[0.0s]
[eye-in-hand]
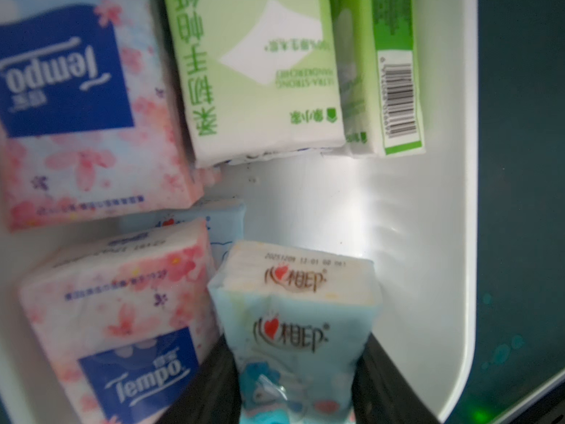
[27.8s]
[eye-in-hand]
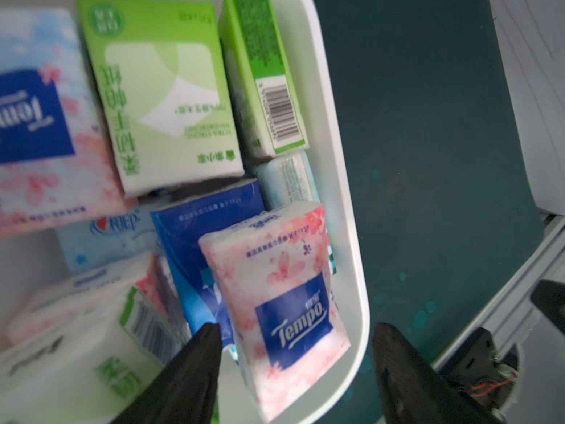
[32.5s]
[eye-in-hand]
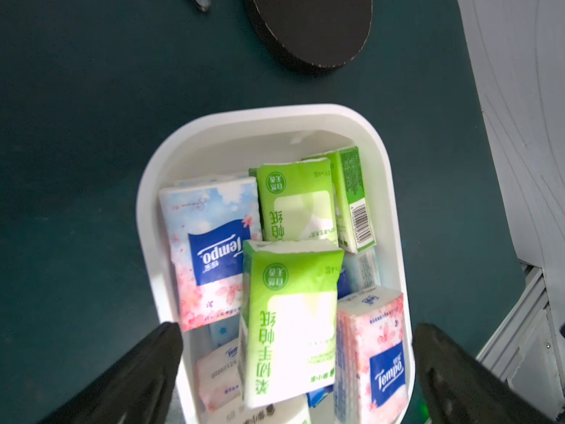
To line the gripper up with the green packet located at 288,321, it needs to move 5 mm to the left.
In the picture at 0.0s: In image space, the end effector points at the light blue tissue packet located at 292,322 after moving up.
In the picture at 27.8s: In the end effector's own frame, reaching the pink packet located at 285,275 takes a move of 6 mm to the left, 18 mm up and 14 mm forward.
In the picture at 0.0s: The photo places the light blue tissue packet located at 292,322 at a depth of 66 mm.
